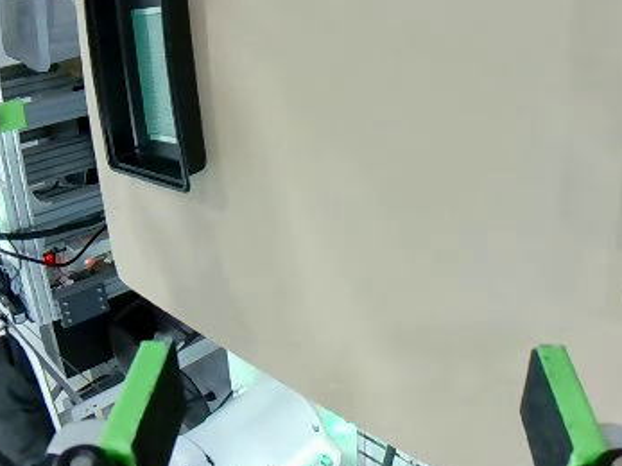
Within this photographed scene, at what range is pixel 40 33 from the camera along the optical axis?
1577mm

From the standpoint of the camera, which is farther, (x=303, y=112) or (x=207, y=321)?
(x=207, y=321)

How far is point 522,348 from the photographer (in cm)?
35.3

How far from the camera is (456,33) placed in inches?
12.48

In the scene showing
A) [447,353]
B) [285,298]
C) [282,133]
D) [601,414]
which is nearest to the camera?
[601,414]

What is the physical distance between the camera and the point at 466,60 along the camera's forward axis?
31.8 cm

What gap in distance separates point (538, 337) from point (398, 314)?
0.339 feet

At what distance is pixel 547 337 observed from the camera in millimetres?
338

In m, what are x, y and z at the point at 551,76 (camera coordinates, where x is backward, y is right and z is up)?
(-0.287, 0.115, 0.074)

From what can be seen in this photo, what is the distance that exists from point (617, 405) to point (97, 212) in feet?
5.318

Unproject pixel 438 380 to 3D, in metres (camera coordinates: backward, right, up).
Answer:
(-0.412, 0.083, -0.099)

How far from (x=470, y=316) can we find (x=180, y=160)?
0.851ft

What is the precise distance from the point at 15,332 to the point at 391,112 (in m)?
1.696

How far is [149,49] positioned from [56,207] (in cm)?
122.0

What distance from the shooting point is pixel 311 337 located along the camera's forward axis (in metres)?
0.497

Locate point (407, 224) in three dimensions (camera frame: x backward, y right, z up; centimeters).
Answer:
(-38.7, 5.9, 0.5)

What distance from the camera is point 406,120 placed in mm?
360

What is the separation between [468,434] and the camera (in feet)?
1.338

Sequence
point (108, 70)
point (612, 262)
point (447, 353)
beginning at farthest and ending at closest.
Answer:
1. point (108, 70)
2. point (447, 353)
3. point (612, 262)

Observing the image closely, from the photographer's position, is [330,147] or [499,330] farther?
[330,147]

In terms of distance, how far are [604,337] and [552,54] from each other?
0.150 m

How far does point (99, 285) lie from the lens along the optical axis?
69.81 inches

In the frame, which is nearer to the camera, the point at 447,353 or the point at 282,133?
the point at 447,353
